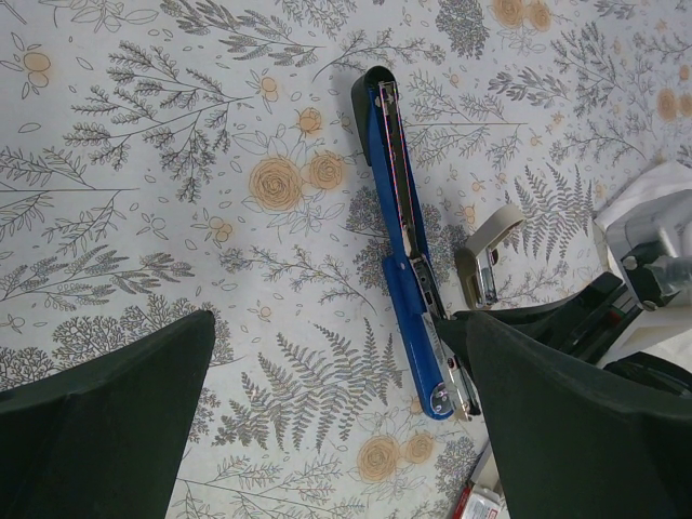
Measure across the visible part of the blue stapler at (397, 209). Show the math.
Real size ≈ 27.9 cm
Opposite edges: (363, 74), (450, 414)
Size in pixels = √((450 - 363)² + (414 - 74)²) = 351 px
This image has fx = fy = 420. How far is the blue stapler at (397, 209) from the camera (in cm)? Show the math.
Depth = focal length × real size / size in pixels = 420 × 27.9 / 351 = 33.4 cm
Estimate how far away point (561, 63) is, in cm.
42.5
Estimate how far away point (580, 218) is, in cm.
44.3
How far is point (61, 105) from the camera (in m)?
0.250
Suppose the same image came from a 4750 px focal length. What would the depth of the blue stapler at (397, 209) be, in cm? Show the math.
Depth = focal length × real size / size in pixels = 4750 × 27.9 / 351 = 377.6 cm
